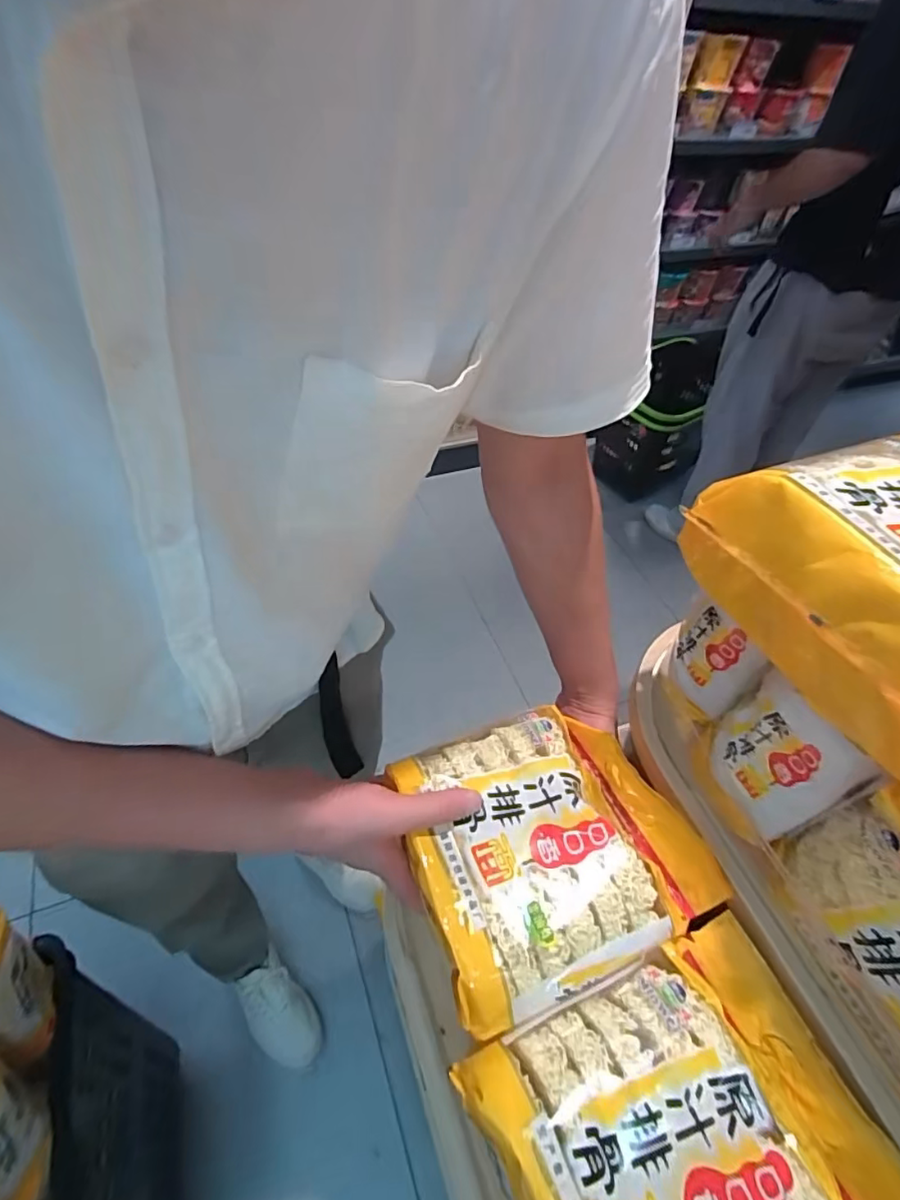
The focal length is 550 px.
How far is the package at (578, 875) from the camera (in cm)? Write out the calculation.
Endpoints: (456, 1004), (721, 872)
True size ≈ 23.0 cm
Apparent size = √((721 − 456)² + (1004 − 872)²) = 296 px
Depth = focal length × true size ÷ apparent size = 550 × 23.0 ÷ 296 = 42.7 cm
